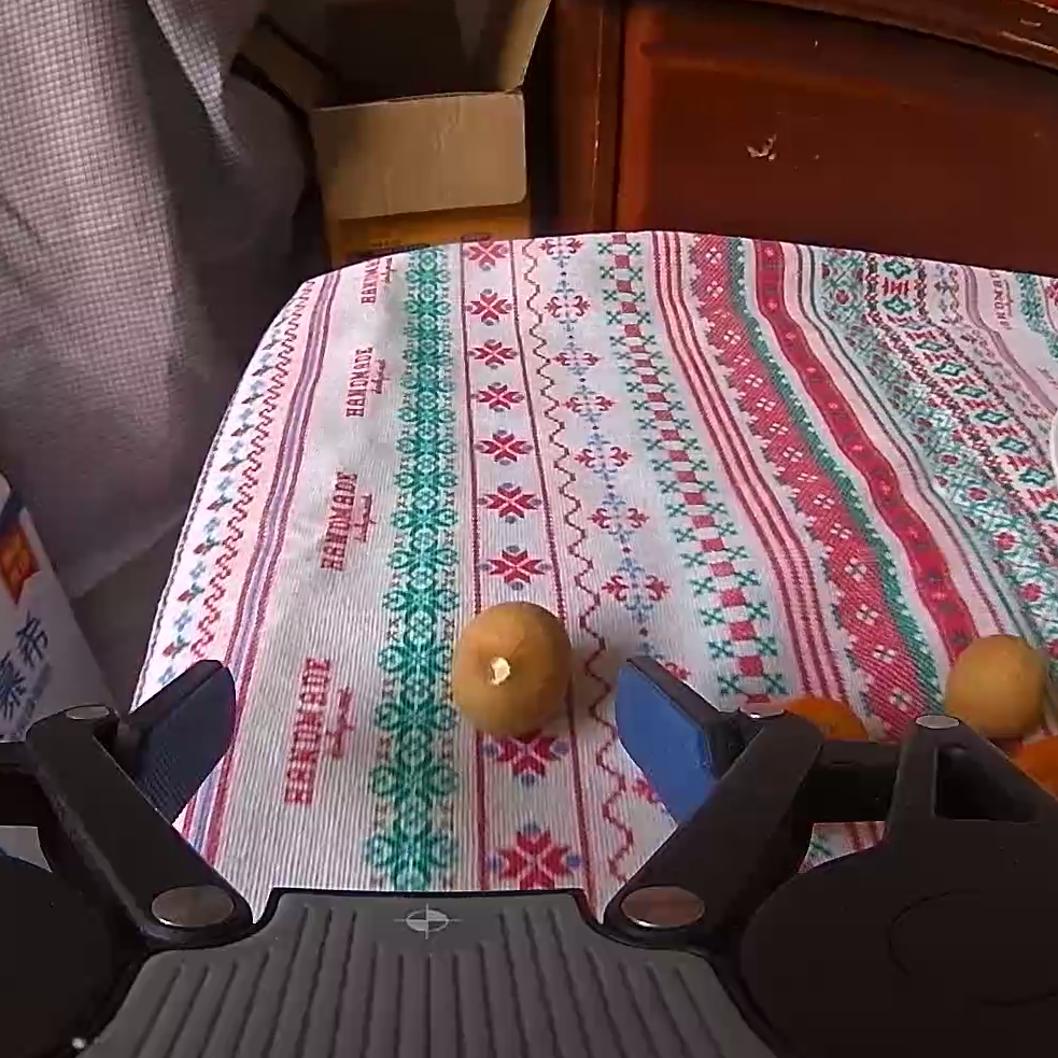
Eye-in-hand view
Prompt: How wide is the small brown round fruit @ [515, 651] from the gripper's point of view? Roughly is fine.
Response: 1 in

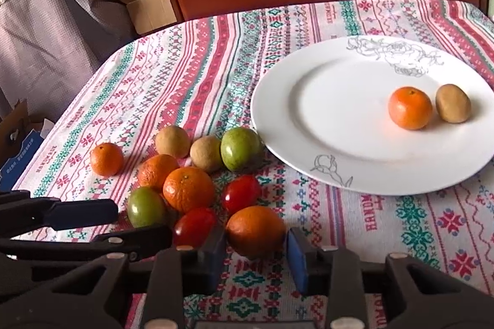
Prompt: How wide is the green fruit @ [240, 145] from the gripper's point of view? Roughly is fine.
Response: 1 in

